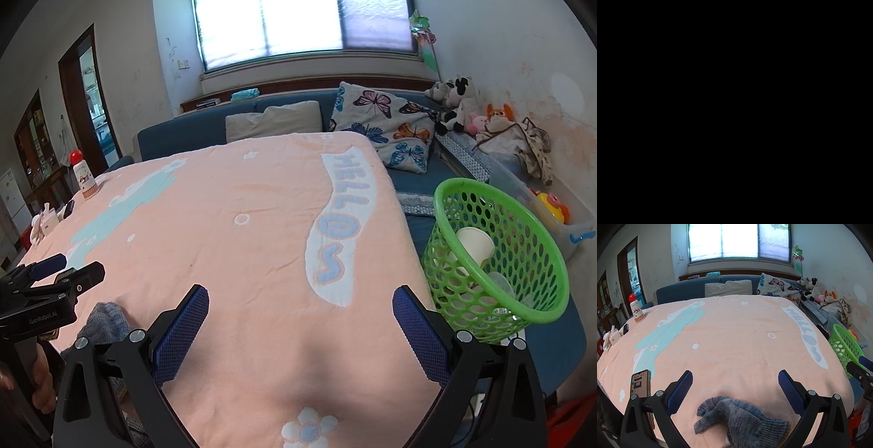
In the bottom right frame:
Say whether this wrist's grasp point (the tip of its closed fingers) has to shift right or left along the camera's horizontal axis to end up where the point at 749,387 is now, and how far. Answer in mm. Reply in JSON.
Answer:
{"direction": "right", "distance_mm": 30}

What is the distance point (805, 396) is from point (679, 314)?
1.779 ft

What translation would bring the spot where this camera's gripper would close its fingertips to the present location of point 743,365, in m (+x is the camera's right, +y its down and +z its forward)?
(0.020, 0.020, 0.104)

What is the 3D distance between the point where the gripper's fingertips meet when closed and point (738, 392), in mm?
84

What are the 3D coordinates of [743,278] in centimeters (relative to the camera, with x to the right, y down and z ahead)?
(11.6, -78.6, 115.9)

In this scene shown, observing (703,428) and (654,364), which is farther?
(654,364)

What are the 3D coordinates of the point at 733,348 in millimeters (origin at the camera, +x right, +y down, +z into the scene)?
(-2, 20, 277)

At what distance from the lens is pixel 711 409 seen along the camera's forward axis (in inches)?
6.00

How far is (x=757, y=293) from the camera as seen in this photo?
116.5cm

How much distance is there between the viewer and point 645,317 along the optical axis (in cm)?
48.3

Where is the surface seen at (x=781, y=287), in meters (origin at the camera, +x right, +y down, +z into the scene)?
(0.566, -0.647, 1.069)

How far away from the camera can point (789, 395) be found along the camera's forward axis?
7.5 cm

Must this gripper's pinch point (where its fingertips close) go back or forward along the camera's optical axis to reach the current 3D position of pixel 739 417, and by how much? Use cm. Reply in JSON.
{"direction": "back", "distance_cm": 1.8}

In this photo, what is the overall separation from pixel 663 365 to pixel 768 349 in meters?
0.28

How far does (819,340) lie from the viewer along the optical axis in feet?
0.96

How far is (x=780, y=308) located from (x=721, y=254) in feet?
6.08

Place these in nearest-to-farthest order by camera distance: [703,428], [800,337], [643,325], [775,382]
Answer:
[703,428]
[775,382]
[800,337]
[643,325]

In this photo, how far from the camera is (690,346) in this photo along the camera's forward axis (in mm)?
287

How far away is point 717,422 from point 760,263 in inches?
84.38

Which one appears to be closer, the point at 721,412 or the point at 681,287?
the point at 721,412

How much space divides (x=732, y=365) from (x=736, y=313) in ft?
0.84

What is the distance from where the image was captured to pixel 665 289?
1185 millimetres

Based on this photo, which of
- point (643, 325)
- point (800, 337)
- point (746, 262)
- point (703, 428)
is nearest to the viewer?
point (703, 428)

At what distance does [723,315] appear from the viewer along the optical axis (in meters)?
0.42

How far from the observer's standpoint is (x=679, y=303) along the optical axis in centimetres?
58.9

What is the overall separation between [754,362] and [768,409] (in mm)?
112

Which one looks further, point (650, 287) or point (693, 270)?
point (693, 270)
